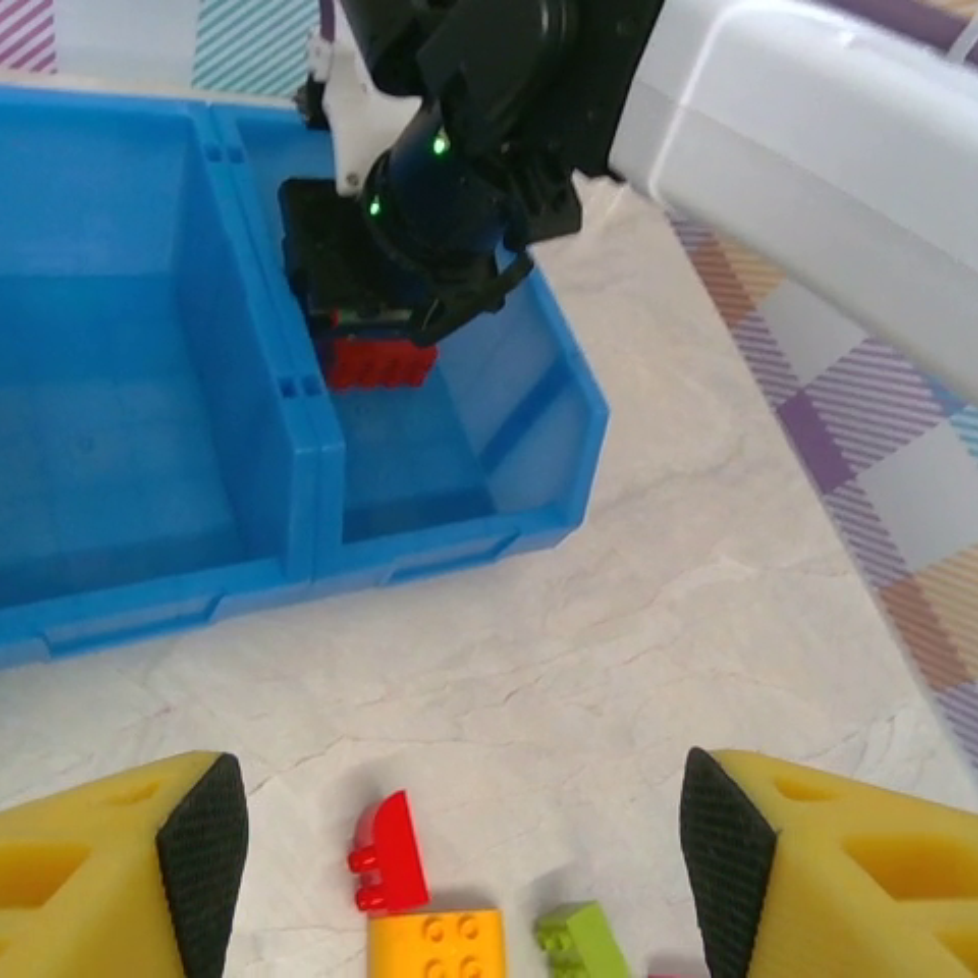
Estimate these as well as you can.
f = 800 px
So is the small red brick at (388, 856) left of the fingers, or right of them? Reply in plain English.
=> For alignment with the small red brick at (388, 856), the direction of travel is left.
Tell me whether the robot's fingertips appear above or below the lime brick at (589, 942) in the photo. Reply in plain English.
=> In the photo, the robot's fingertips are above the lime brick at (589, 942).
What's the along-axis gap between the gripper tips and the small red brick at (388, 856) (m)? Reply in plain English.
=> Counting only the direction the gripper points, the small red brick at (388, 856) is ahead of the jaw tips by 0.168 metres.
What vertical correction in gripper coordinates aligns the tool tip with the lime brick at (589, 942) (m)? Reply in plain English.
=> The gripper's vertical error to the lime brick at (589, 942), expressed in its own frame, is 0.262 metres down.
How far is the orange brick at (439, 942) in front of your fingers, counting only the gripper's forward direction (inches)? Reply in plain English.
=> Counting only the direction the gripper points, the orange brick at (439, 942) is ahead of the jaw tips by 6.0 inches.
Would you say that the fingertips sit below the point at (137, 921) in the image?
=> No.
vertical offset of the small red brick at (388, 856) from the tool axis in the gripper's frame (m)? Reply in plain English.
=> The up/down offset of the small red brick at (388, 856) from the tool axis, in the end effector's frame, is 0.216 metres down.
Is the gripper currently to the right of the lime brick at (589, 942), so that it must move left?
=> No.
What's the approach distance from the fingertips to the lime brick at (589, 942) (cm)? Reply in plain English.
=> The gripper's remaining advance to be level with the lime brick at (589, 942) is 16.1 centimetres.
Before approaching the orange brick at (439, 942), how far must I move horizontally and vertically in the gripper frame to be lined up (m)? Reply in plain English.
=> Aligning the claw with the orange brick at (439, 942) in gripper coordinates takes 0.008 metres left and 0.248 metres down.
